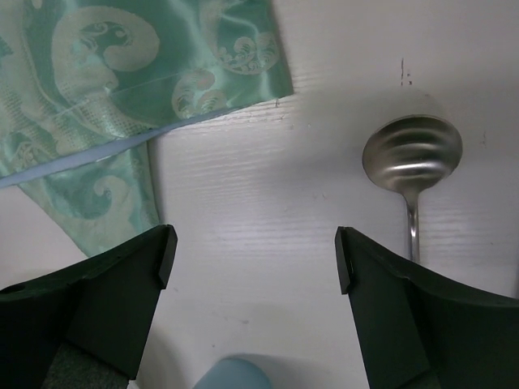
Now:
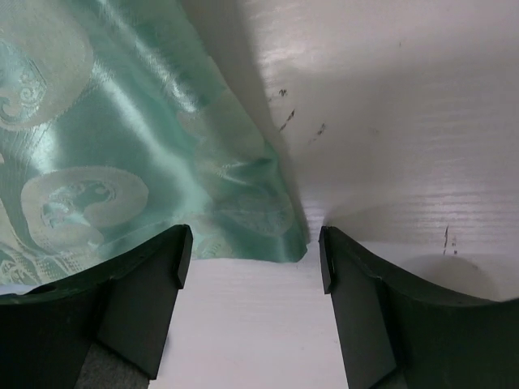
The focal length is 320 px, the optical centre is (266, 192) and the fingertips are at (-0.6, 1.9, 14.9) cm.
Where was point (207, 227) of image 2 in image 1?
[206, 82]
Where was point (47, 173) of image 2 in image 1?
[78, 11]
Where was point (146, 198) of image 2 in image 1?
[157, 48]
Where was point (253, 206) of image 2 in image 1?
[245, 48]
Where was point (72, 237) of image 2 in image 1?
[91, 80]
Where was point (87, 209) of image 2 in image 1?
[107, 50]
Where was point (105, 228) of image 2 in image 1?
[120, 73]
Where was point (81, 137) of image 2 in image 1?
out of view
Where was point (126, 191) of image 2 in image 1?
[141, 38]
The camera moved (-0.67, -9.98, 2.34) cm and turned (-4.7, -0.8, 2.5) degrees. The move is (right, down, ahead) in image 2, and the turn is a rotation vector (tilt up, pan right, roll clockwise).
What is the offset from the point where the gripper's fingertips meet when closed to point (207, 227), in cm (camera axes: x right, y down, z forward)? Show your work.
In image 1: (206, 82)
Lens distortion: small
With the camera's turn undone = (206, 82) rotated by (4.7, 0.8, -2.5) degrees = (203, 55)
Parallax in y = 55 - 227 = -172 px
Pixels from centre = 55 - 192 = -137 px
Depth = (focal length · move down - pixels from centre · move ahead) / parallax = (320 · (-9.98) - (-137) · 2.34) / (-172) = (-3193.6 - (-320.58)) / (-172) = -2873.02 / (-172) = 16.7 cm
Right of the camera = (x - centre x) · depth / focal length = (207 - 266) · 16.7 / 320 = -3.1 cm
Down from the camera = (y - centre y) · depth / focal length = (227 - 192) · 16.7 / 320 = 1.8 cm
Offset = (right, down, depth) - fingertips = (-3.1, 1.8, 16.7) - (-0.6, 1.9, 14.9) = (-2.5, -0.1, 1.8) cm
Would the fingertips close on that exact spot? maybe
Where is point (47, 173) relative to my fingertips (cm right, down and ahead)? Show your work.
In image 1: (78, 11)
Lens distortion: small
With the camera's turn undone = (78, 11) rotated by (4.7, 0.8, -2.5) degrees = (66, -15)
Parallax in y = -15 - 173 = -188 px
Pixels from centre = -15 - 192 = -207 px
Depth = (focal length · move down - pixels from centre · move ahead) / parallax = (320 · (-9.98) - (-207) · 2.34) / (-188) = (-3193.6 - (-484.38)) / (-188) = -2709.22 / (-188) = 14.4 cm
Right of the camera ≈ -10.0 cm
Down from the camera ≈ -0.8 cm
Offset = (right, down, depth) - fingertips = (-10.0, -0.8, 14.4) - (-0.6, 1.9, 14.9) = (-9.4, -2.7, -0.5) cm
Would the fingertips close on that exact spot? no
